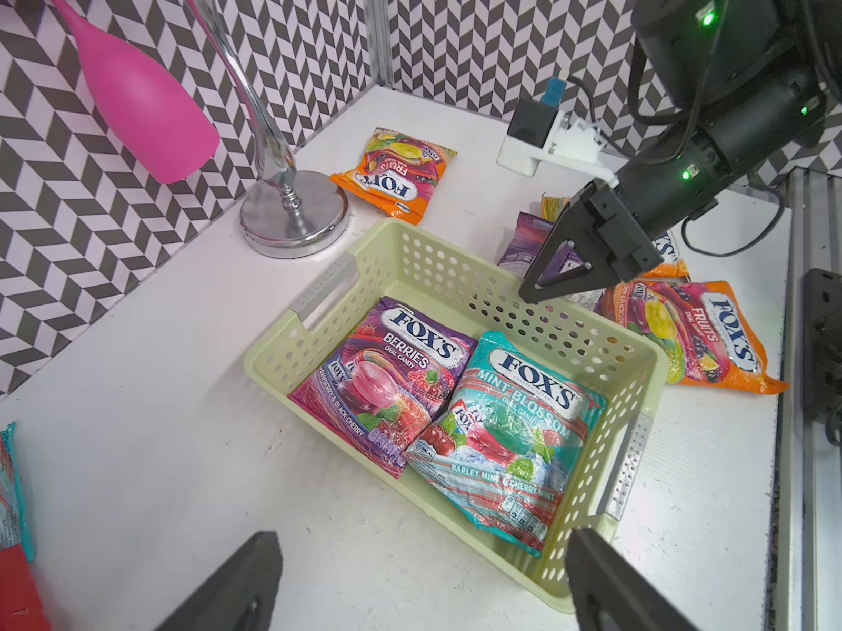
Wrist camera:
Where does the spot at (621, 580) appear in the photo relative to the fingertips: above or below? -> below
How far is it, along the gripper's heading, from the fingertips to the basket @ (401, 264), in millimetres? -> 345
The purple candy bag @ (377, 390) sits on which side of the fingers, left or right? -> left
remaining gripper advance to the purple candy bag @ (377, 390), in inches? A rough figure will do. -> 9
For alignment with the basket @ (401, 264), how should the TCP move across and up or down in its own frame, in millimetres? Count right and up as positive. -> [2, -33]
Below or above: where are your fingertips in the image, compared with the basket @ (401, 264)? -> below
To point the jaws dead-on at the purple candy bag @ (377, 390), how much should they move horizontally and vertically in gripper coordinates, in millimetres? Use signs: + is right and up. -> [-22, -111]
